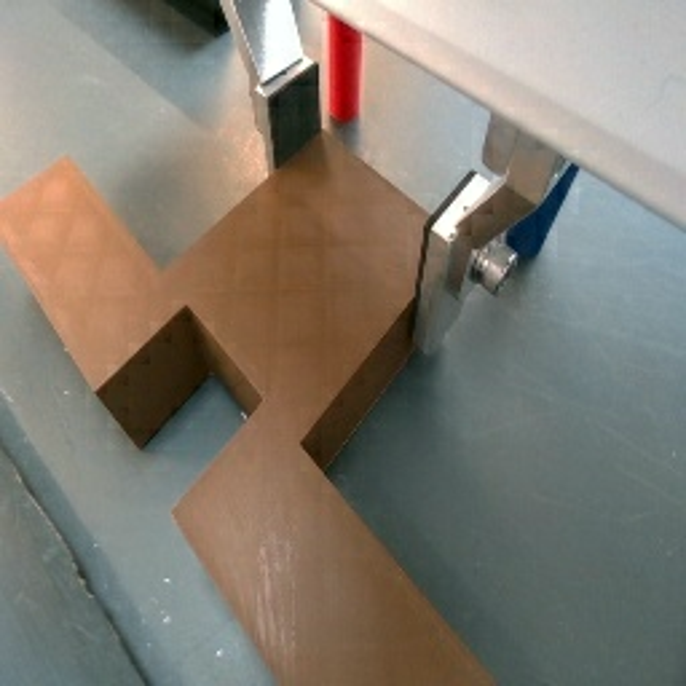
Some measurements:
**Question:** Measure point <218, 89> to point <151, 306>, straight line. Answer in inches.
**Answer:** 4.8

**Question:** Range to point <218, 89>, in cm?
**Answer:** 21.0

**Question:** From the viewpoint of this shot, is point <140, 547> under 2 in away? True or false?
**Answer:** false

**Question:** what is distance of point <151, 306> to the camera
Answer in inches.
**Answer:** 5.0

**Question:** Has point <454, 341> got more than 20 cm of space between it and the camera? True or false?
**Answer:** false

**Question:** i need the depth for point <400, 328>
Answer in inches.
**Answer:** 5.1

